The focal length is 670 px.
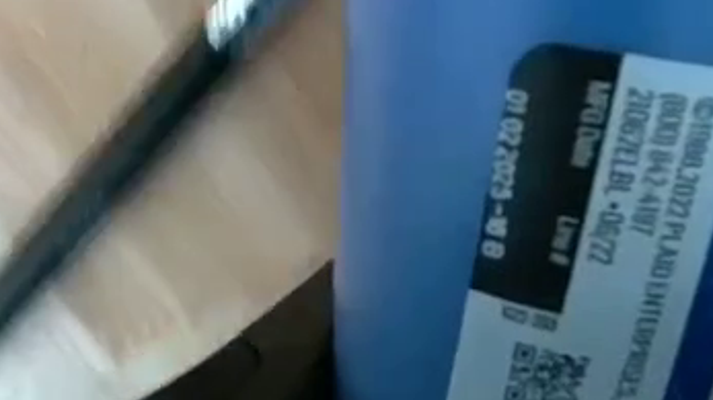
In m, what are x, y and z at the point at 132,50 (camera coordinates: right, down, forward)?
(-0.034, -0.023, 0.102)

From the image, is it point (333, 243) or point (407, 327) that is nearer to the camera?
point (407, 327)

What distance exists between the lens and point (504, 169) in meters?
0.055

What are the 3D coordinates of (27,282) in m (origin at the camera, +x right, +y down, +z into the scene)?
(-0.055, 0.014, 0.116)

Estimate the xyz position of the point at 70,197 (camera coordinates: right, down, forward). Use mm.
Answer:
(-46, 0, 112)

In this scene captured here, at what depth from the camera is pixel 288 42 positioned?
99mm

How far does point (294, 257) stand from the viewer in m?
0.114

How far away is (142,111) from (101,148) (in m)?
0.010

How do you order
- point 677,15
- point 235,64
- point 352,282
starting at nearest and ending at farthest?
point 677,15 < point 352,282 < point 235,64

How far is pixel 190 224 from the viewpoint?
0.113 meters

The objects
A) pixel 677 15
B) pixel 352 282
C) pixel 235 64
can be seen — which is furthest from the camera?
pixel 235 64

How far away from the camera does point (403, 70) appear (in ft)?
0.192

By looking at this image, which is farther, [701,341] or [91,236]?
[91,236]

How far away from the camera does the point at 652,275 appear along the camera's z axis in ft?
0.180

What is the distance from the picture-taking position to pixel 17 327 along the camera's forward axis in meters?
0.123

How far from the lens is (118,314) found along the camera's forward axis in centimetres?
12.1

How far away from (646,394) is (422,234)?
0.025 m

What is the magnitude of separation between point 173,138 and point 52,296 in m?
0.039

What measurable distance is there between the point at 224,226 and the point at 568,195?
71 millimetres

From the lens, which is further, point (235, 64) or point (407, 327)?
point (235, 64)

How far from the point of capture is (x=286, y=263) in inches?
4.51

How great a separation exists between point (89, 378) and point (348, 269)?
0.079 metres
